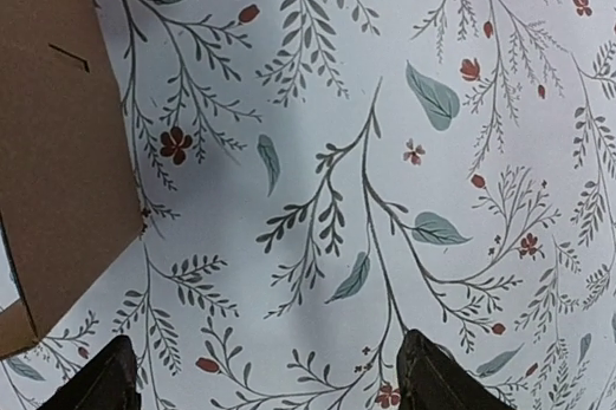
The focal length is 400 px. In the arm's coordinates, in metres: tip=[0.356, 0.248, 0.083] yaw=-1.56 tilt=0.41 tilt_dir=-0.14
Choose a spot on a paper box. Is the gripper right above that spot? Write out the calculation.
Paper box: pixel (4, 122)
Where the gripper would land: (254, 268)
Offset right in the picture ≈ -0.054 m
Offset up in the picture ≈ 0.060 m
Picture right, in the arm's axes = (cos(yaw), sin(yaw)) = (cos(-1.56), sin(-1.56)) = (0.011, -1.000)
Picture up, in the arm's axes = (-sin(yaw), cos(yaw)) = (1.000, 0.011)
Move = offset right × picture right + offset up × picture up = -0.054 × (0.011, -1.000) + 0.060 × (1.000, 0.011) = (0.059, 0.055) m
Goal = tip + move = (0.356, 0.248) + (0.059, 0.055) = (0.415, 0.303) m
Distance to move = √(0.059² + 0.055²) = 0.081 m
Lined up (within 0.02 m)? 0.081 ≥ 0.02, so no
